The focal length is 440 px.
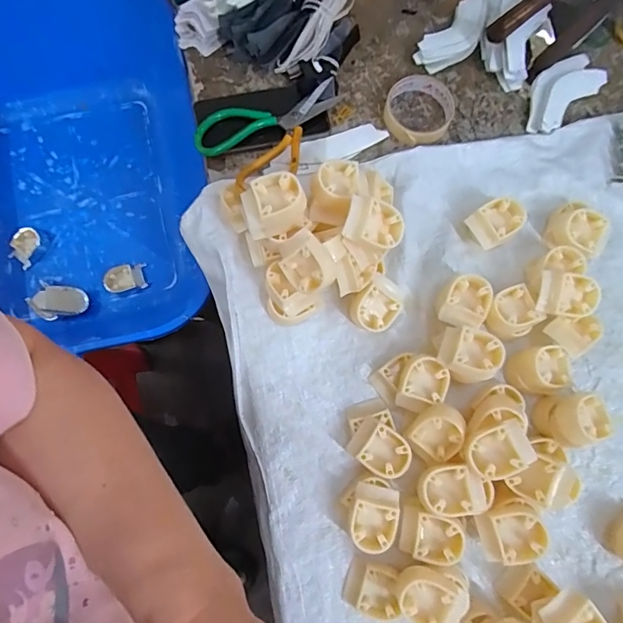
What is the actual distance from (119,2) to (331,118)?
470 millimetres

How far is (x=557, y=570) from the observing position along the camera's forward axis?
1.554 feet

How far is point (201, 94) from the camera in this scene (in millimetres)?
579

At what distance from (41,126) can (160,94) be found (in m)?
0.232

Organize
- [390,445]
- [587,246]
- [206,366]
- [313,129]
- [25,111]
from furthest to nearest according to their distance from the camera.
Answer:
1. [206,366]
2. [25,111]
3. [313,129]
4. [587,246]
5. [390,445]

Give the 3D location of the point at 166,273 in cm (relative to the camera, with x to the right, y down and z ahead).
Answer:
(-25.6, -6.8, 78.4)

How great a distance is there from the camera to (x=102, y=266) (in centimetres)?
78.9

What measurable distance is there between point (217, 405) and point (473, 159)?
2.823ft

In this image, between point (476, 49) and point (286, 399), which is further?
point (476, 49)

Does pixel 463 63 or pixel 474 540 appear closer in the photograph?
pixel 474 540

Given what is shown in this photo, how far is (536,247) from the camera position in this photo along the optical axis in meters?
0.546

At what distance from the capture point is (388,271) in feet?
1.736

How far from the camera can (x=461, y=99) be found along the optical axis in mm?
589

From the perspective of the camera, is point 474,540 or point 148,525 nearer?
point 148,525

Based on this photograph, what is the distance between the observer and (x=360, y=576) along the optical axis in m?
0.463

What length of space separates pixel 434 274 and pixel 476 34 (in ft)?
1.089

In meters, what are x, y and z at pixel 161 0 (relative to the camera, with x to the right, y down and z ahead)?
(-0.251, -0.519, 0.742)

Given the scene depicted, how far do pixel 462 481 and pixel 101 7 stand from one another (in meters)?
0.901

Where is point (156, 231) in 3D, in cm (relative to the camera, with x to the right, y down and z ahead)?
(-28.1, -14.4, 80.0)

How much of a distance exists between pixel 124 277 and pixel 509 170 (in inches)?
24.66

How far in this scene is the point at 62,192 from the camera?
810 millimetres

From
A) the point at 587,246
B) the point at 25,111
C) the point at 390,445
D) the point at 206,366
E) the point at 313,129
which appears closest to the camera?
the point at 390,445

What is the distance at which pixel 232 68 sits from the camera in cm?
58.4
